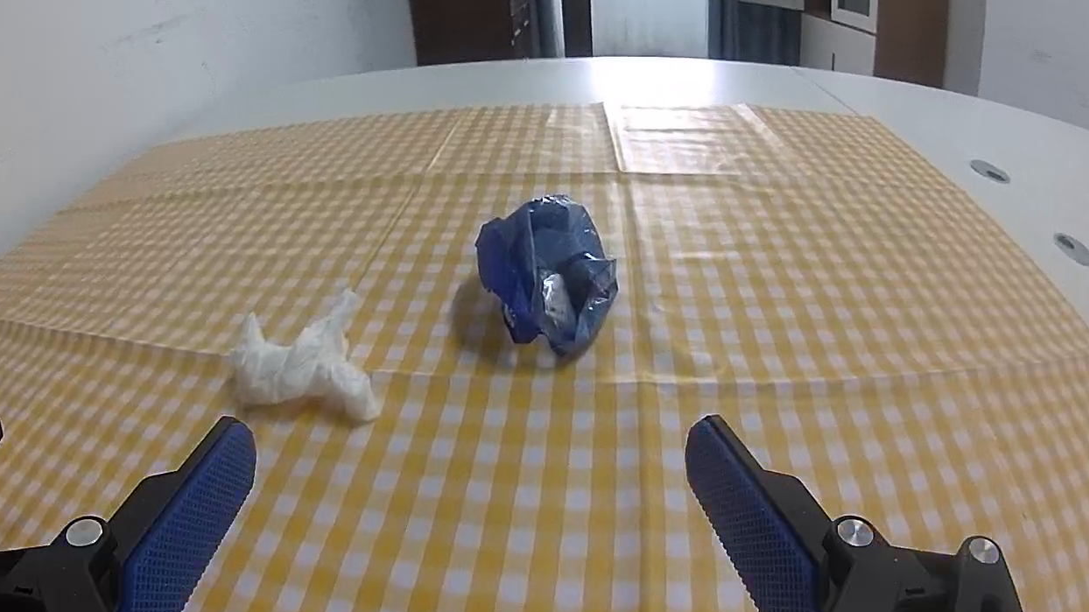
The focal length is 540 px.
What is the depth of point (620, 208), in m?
0.435
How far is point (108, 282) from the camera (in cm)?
43.1
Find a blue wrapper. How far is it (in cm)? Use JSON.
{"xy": [544, 263], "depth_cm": 29.9}
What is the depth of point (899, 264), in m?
0.320
